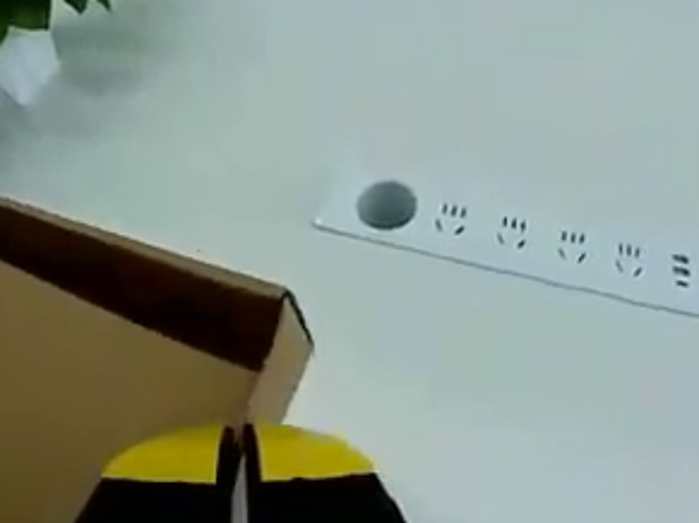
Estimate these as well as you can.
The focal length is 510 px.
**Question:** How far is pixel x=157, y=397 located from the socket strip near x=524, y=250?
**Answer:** about 239 mm

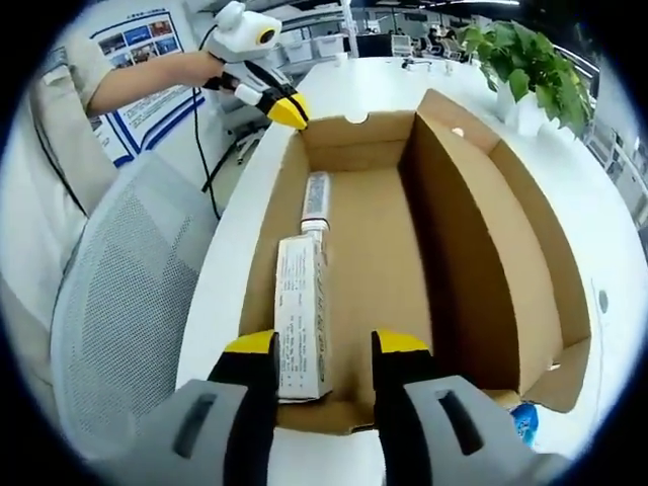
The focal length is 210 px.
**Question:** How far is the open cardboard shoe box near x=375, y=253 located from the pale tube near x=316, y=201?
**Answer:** about 84 mm

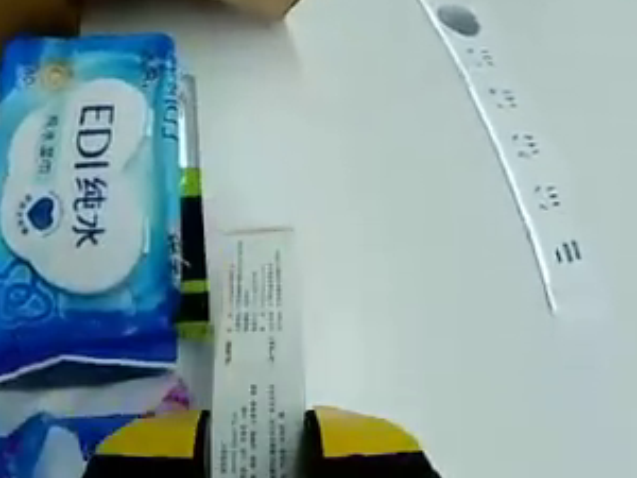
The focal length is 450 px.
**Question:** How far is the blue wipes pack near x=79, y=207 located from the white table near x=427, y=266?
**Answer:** about 184 mm

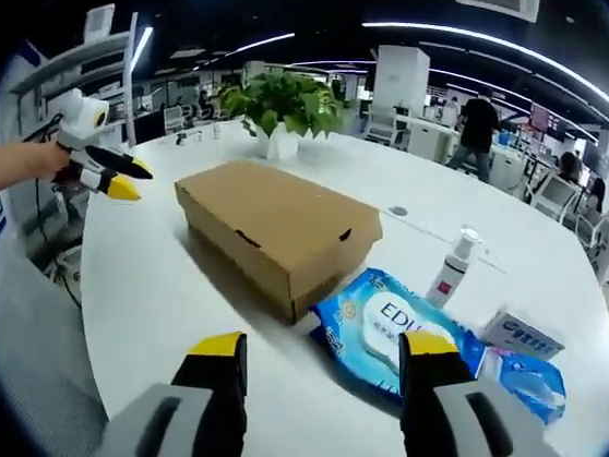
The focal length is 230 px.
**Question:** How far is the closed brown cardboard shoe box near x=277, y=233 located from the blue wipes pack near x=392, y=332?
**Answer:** about 149 mm

